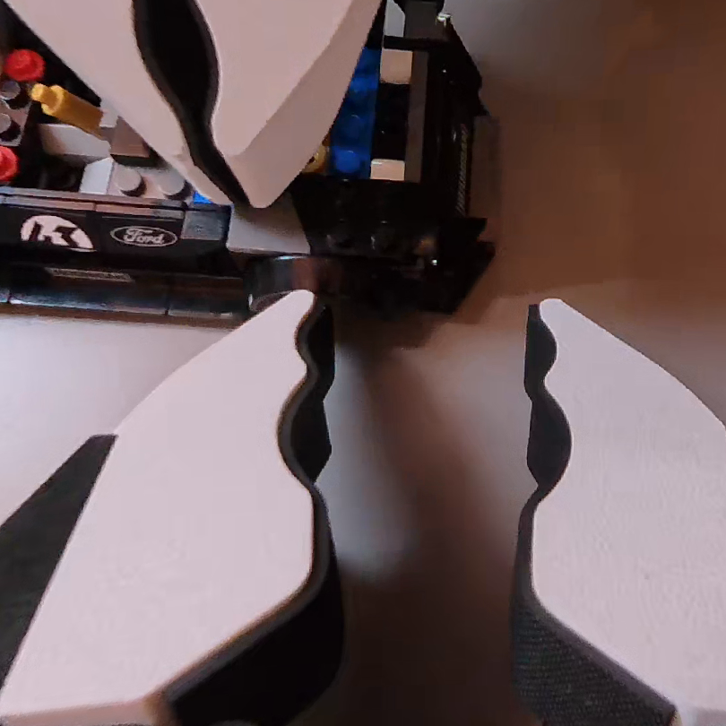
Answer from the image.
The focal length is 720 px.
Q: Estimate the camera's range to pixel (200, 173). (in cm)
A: It's about 12.0 centimetres away.
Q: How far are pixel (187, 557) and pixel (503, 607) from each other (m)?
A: Somewhere around 0.078 metres.
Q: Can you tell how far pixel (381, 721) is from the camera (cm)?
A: That's 13.1 centimetres.
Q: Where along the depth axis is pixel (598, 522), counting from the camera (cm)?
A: Somewhere near 7.8 centimetres.
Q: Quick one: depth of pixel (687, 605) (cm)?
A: About 6.8 centimetres from the camera.
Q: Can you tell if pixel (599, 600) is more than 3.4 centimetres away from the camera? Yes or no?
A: yes
